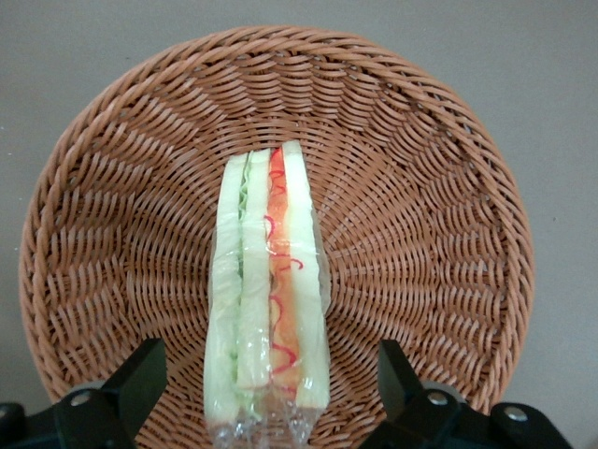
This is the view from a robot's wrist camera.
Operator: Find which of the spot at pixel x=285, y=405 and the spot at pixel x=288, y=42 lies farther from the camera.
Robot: The spot at pixel x=288, y=42
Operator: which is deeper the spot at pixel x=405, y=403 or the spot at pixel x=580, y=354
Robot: The spot at pixel x=580, y=354
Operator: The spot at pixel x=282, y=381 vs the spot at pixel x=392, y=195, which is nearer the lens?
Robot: The spot at pixel x=282, y=381
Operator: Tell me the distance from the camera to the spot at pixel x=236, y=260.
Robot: 6.5 in
